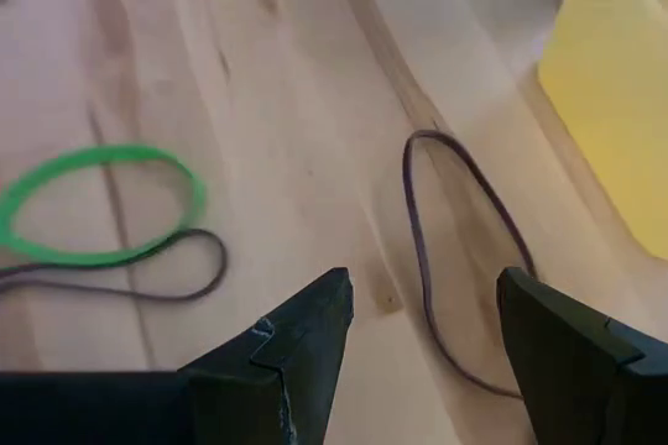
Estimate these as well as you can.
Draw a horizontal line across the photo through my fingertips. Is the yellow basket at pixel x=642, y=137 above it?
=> yes
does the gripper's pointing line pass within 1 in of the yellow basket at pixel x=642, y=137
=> no
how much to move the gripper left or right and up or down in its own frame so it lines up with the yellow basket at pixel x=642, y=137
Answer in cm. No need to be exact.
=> 8 right, then 3 up
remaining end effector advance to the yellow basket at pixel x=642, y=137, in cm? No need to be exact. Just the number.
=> 4
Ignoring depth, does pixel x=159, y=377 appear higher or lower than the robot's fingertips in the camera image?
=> lower
